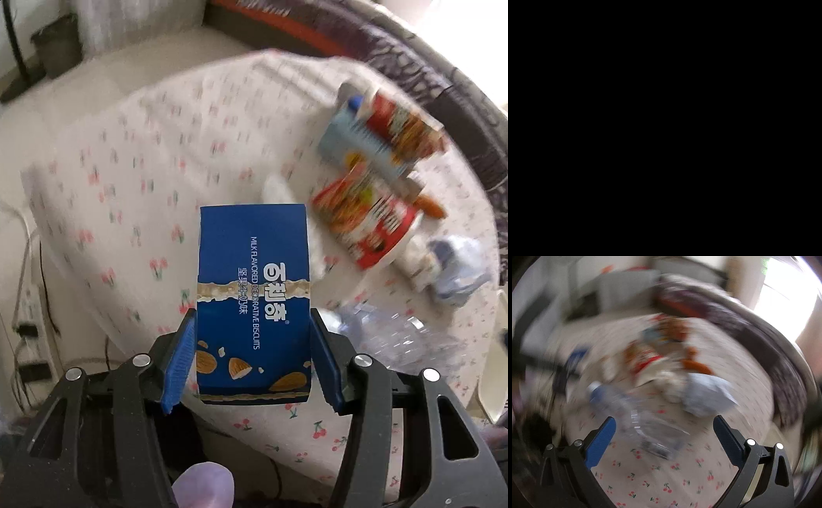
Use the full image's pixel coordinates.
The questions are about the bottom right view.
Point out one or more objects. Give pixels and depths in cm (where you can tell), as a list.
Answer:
- pale blue bag (705, 393): 17.5 cm
- clear plastic bottle (636, 415)

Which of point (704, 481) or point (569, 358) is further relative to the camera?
point (569, 358)

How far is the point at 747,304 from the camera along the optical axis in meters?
1.67

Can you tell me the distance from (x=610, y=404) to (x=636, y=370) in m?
0.08

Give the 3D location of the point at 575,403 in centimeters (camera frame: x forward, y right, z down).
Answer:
(19.2, -18.0, 3.9)

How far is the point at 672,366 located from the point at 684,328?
9.6cm

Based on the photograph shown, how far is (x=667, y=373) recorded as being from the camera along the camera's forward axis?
232 mm

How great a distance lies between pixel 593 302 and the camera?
0.88 meters

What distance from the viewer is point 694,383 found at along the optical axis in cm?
20.1

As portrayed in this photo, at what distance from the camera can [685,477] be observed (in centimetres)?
14.9

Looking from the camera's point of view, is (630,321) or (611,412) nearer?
(611,412)

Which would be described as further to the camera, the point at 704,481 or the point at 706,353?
the point at 706,353

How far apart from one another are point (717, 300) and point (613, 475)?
1.07m

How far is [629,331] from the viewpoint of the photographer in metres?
0.36

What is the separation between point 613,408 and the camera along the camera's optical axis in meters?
0.20

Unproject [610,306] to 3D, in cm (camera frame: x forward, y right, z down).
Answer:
(103.2, -60.2, -86.5)

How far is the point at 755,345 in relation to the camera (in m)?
0.43

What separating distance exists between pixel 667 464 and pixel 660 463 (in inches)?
0.40
